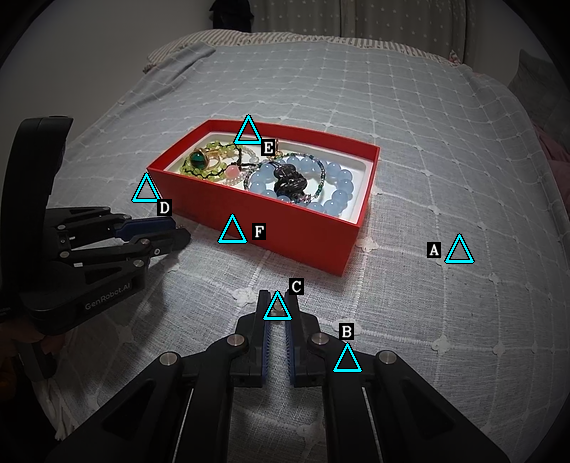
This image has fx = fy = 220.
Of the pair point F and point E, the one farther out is point E.
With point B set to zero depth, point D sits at 16.4 cm.
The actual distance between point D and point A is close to 35.4 cm.
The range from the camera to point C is 13.8 cm.
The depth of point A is 15.8 cm.
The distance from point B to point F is 13.0 cm.
